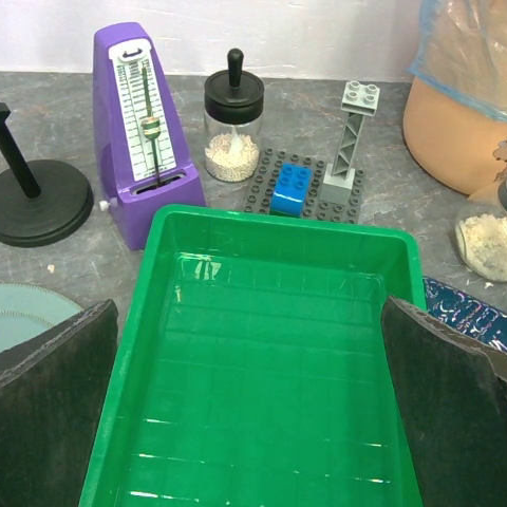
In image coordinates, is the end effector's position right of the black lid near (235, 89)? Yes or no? Yes
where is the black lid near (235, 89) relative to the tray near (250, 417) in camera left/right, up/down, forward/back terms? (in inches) left: 1, up: 12, forward: 3
